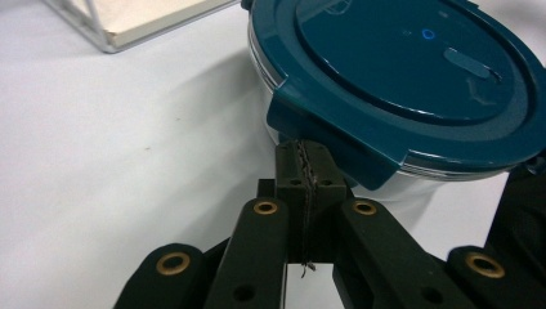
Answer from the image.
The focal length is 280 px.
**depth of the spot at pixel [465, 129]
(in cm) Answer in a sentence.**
The depth of the spot at pixel [465, 129] is 10.0 cm.

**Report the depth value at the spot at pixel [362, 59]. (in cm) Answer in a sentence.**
Along the camera's viewing axis, the spot at pixel [362, 59] is 11.3 cm out.

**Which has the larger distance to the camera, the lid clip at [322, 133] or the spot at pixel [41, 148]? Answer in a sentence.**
Of the lid clip at [322, 133] and the spot at pixel [41, 148], the one sitting further away is the spot at pixel [41, 148].

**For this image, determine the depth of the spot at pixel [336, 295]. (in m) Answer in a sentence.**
The spot at pixel [336, 295] lies at roughly 0.127 m from the camera.

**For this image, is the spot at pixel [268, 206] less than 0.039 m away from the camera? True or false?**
false

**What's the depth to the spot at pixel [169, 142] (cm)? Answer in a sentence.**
The distance from the camera to the spot at pixel [169, 142] is 15.9 cm.

